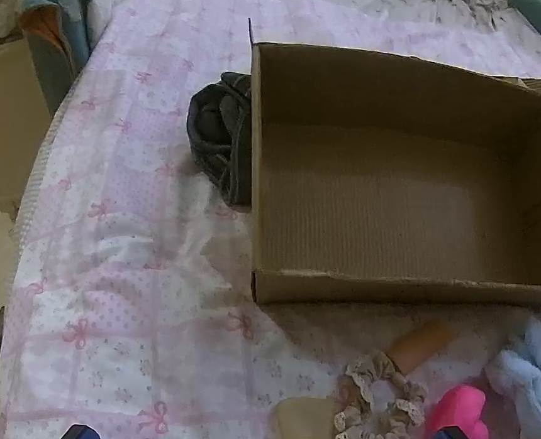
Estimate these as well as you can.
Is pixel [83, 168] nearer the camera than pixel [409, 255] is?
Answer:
No
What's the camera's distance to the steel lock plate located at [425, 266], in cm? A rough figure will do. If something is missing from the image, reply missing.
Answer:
missing
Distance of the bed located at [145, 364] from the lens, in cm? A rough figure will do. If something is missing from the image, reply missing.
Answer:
Around 24 centimetres
